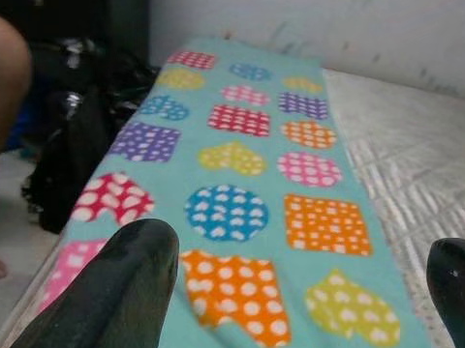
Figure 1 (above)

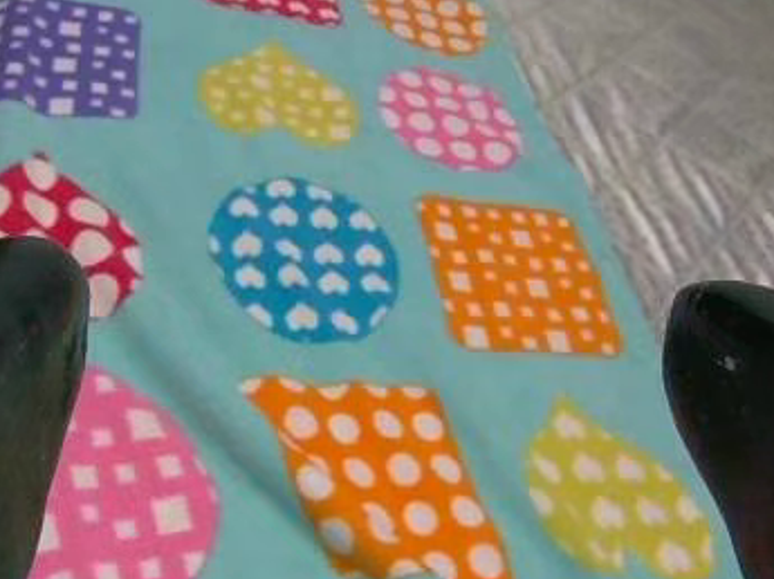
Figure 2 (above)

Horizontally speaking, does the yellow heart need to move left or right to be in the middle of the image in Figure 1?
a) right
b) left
b
